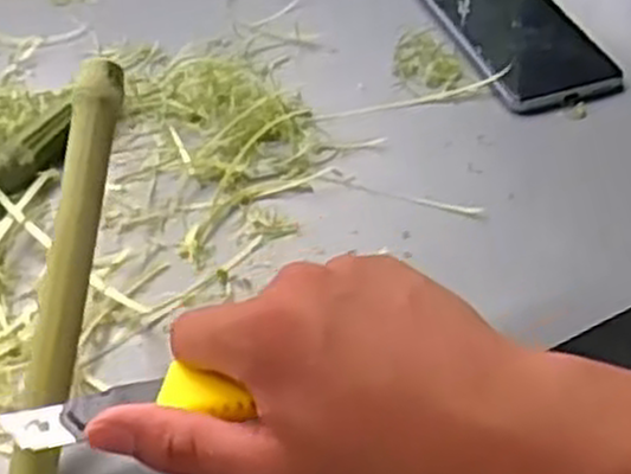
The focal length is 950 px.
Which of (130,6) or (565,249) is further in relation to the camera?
(130,6)

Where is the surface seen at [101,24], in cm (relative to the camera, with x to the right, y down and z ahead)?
(-13.9, -13.9, 63.2)

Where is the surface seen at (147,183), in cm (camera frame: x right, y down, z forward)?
(-8.7, -2.8, 50.2)

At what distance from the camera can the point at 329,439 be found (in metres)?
0.303

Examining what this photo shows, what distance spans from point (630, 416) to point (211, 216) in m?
0.251

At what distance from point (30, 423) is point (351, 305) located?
0.402ft

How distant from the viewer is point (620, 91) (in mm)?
544

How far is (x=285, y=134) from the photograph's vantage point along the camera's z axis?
20.49 inches

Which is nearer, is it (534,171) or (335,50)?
(534,171)

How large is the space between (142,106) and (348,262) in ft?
0.833

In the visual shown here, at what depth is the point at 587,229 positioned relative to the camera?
1.521 feet

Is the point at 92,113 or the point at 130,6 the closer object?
the point at 92,113

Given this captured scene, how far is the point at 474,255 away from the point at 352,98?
15.1 cm

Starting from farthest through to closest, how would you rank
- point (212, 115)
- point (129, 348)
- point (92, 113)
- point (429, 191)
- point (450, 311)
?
point (212, 115)
point (429, 191)
point (129, 348)
point (92, 113)
point (450, 311)

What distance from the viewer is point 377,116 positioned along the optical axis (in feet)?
1.767

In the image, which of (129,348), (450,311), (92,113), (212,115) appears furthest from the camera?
(212,115)

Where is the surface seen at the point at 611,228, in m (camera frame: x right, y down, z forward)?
(0.148, -0.004, 0.463)

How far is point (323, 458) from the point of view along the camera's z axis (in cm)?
30.6

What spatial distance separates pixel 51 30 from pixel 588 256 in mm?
380

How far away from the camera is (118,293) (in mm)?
441

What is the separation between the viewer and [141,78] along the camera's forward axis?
1.882 feet

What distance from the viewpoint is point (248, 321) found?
313mm

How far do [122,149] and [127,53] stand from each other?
0.092 meters
